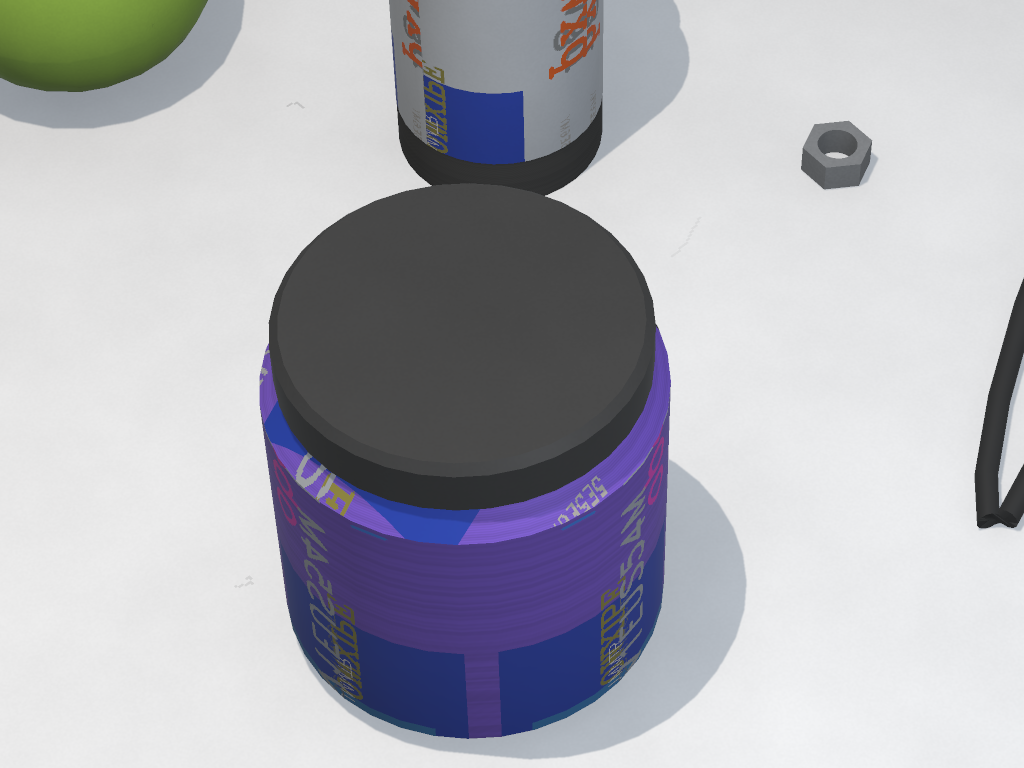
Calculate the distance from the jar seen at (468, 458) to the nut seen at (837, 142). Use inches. Approximately 8.8 inches.
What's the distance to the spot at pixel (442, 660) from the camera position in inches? Approximately 24.7 inches.
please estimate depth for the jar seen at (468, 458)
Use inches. Approximately 22.9 inches.
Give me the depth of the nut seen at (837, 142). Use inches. Approximately 30.3 inches.
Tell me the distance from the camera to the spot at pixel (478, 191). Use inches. Approximately 24.8 inches.
